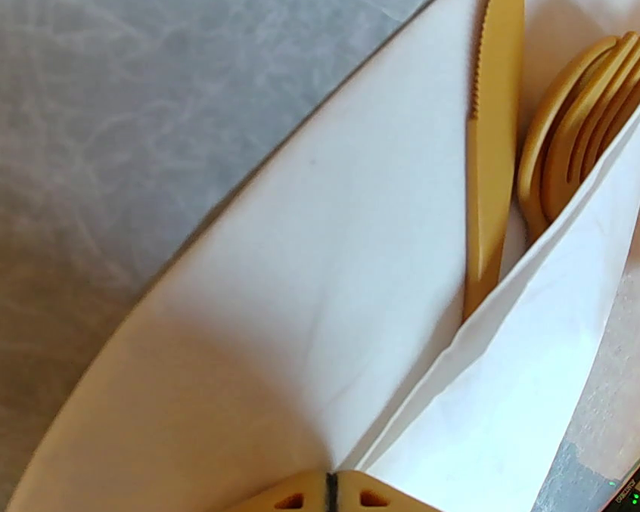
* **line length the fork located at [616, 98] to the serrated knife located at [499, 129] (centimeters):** 3
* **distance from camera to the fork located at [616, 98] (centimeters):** 9
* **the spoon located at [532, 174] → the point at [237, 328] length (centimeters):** 7
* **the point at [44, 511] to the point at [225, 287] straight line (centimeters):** 5
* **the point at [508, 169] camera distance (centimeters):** 9
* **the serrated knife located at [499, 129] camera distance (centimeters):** 9
